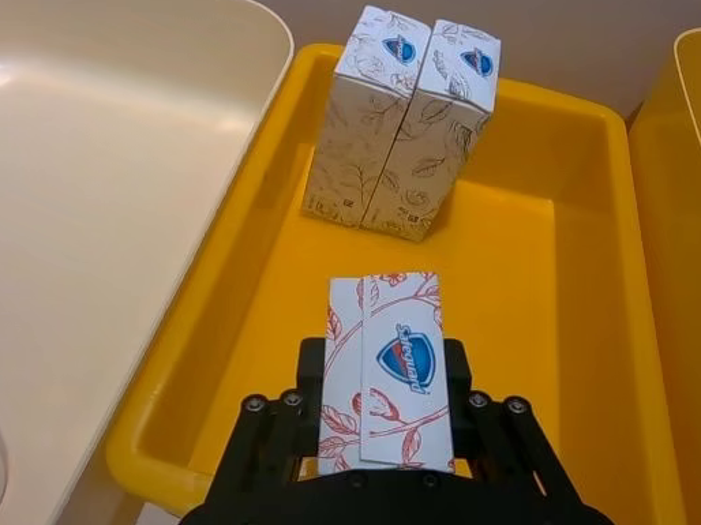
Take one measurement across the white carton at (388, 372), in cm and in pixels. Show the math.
Actual size ≈ 3.4 cm
Edge pixels: (324, 374), (445, 371)
Size in the image = √((445 − 324)² + (374 − 371)²) = 121 px
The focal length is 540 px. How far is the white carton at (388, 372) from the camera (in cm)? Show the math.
Distance from the camera = focal length × actual size / size in the image = 540 × 3.4 / 121 = 15.2 cm
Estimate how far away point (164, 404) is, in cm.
17.5
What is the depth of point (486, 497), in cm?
11.8
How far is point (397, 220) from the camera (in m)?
0.293
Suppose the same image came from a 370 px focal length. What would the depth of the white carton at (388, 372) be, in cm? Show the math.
Distance from the camera = focal length × actual size / size in the image = 370 × 3.4 / 121 = 10.4 cm
